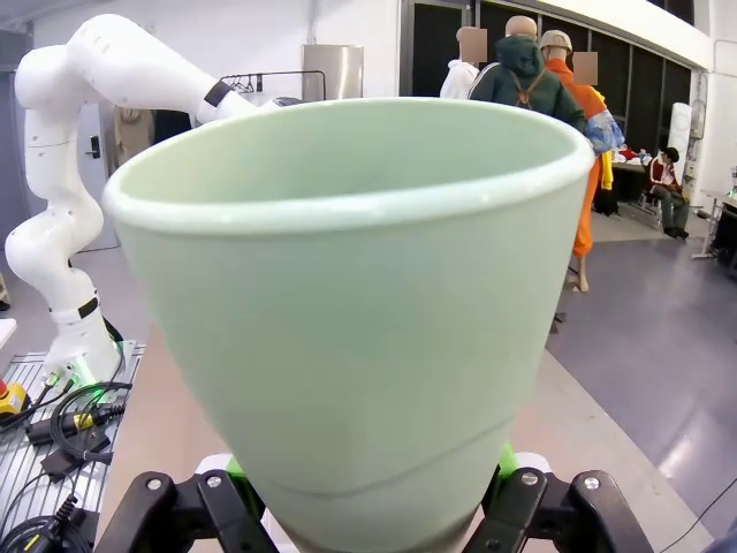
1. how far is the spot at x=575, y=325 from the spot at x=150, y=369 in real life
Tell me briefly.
Best guess: 2.32 meters.
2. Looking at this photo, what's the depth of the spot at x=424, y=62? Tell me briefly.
3.57 meters or so.
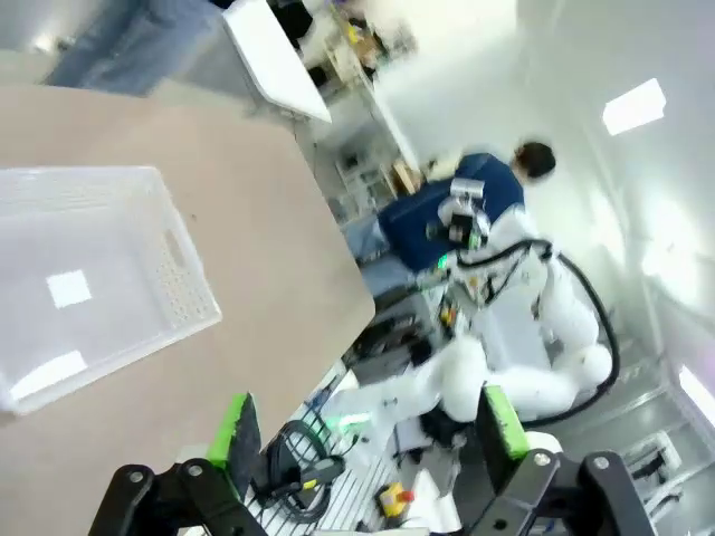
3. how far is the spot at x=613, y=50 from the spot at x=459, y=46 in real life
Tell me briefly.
Best guess: 2.11 meters.
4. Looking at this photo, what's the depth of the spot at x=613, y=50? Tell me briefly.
2.25 meters or so.
